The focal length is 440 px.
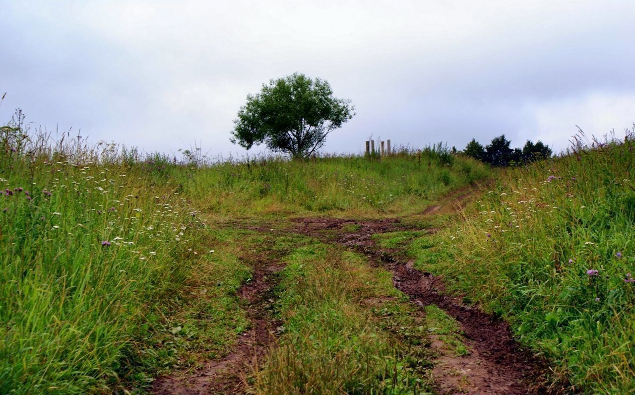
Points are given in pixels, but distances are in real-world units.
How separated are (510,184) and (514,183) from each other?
16 centimetres

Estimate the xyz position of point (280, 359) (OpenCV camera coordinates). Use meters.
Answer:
(-0.28, 1.22, 3.35)

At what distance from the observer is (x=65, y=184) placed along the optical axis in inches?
242

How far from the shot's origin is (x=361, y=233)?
10.6 meters

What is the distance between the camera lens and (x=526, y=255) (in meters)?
5.50

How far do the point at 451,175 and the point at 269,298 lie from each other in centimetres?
1743

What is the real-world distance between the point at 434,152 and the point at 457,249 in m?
17.7

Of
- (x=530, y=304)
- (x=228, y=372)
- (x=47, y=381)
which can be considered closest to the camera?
(x=47, y=381)

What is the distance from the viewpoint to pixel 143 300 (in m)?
4.84

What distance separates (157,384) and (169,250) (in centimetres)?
257

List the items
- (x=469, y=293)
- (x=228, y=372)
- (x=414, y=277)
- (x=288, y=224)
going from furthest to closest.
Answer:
1. (x=288, y=224)
2. (x=414, y=277)
3. (x=469, y=293)
4. (x=228, y=372)

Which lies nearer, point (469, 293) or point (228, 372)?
point (228, 372)

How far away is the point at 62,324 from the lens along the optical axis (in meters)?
3.52

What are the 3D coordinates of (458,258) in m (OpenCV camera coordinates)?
(2.09, 0.91, 6.58)

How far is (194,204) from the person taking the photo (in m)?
13.6

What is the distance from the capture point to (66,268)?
4.29m

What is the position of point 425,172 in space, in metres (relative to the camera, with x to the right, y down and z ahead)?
(5.10, -1.18, 21.00)

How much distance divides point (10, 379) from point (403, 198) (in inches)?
604

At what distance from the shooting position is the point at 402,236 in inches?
377

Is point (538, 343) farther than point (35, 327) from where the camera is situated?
Yes

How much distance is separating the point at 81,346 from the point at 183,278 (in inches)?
95.9

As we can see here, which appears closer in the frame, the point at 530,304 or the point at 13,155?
the point at 530,304

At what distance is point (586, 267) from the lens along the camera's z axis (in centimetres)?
470
